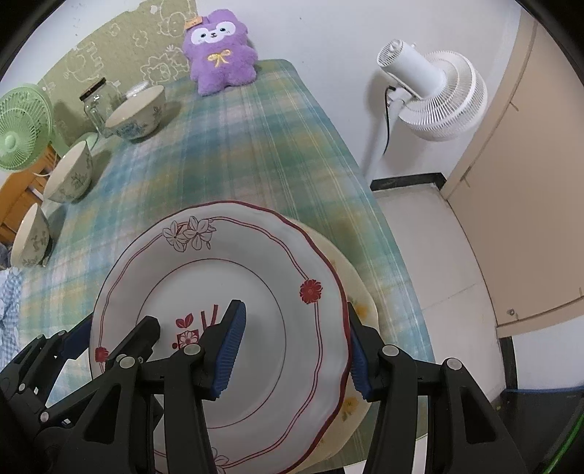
Q: Please determine whether pixel (291, 439) is closer to the camera than pixel (435, 257). Reply YES or NO.
A: YES.
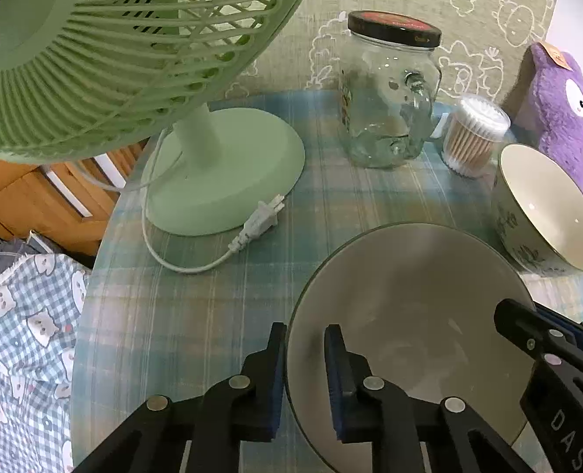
Q: Please determine whether pixel (370, 44) is closer to the camera than pixel (493, 304). Reply YES or NO.
A: NO.
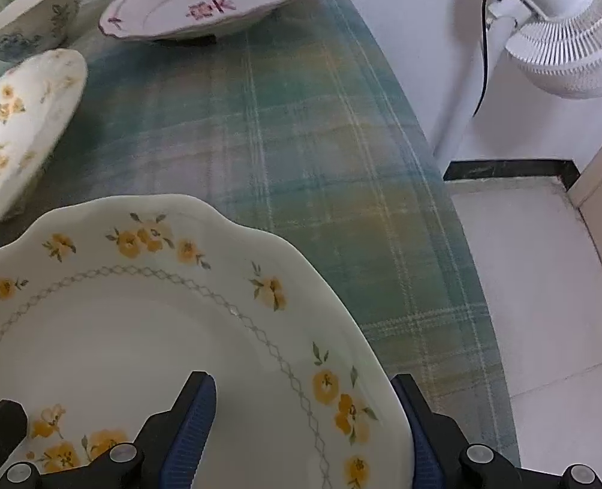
Q: Please determine whether pixel (282, 29) is closer to the camera than pixel (348, 368). Reply YES or NO.
A: NO.
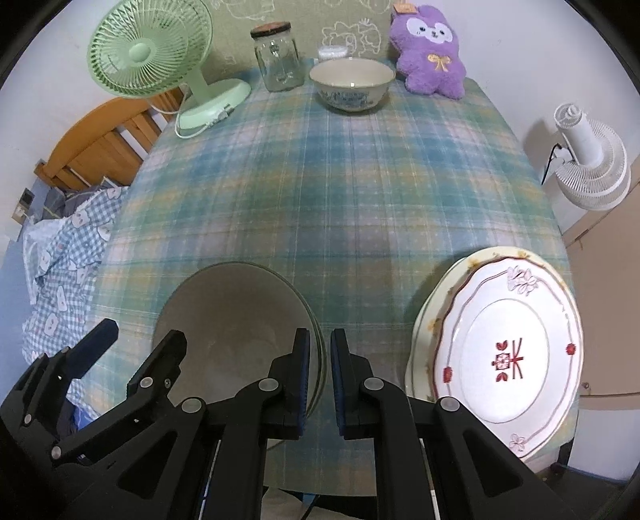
Q: Please determine whether pixel (177, 246) is closer to the camera than pixel (493, 251). Reply YES or NO.
A: NO.
